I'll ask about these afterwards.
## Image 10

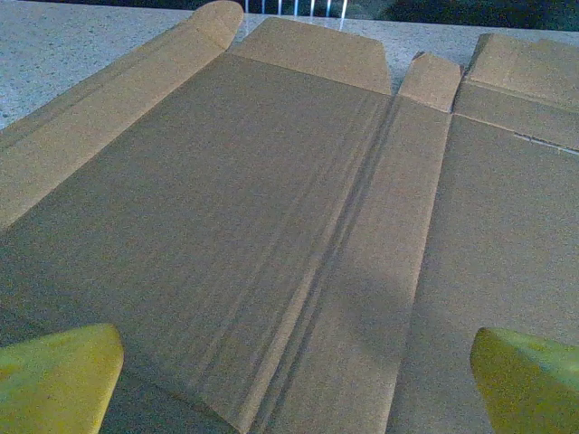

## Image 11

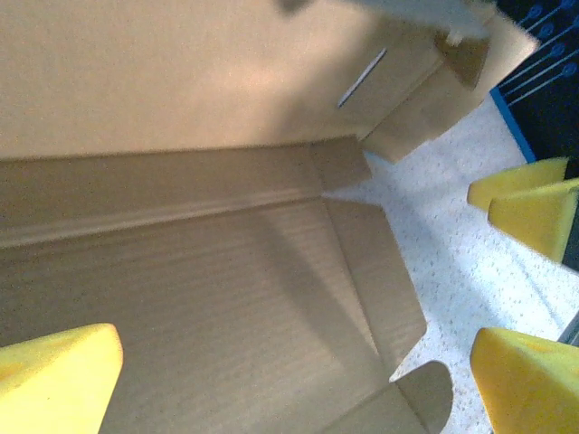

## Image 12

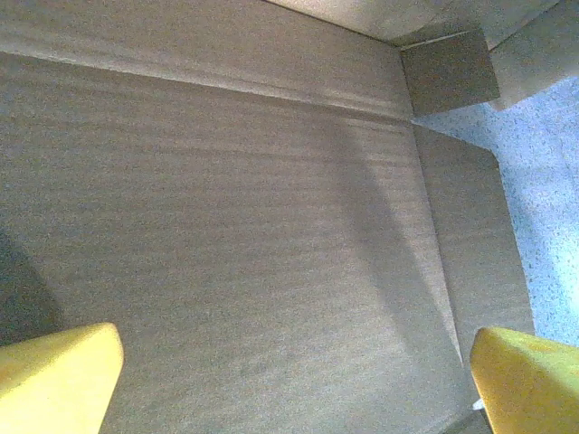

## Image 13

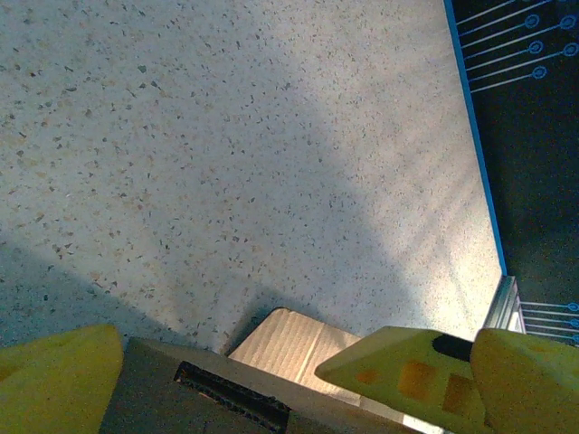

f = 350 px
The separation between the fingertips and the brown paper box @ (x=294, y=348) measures 15 cm.
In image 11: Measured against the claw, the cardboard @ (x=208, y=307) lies left.
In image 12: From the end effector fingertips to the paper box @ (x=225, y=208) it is 6 cm.
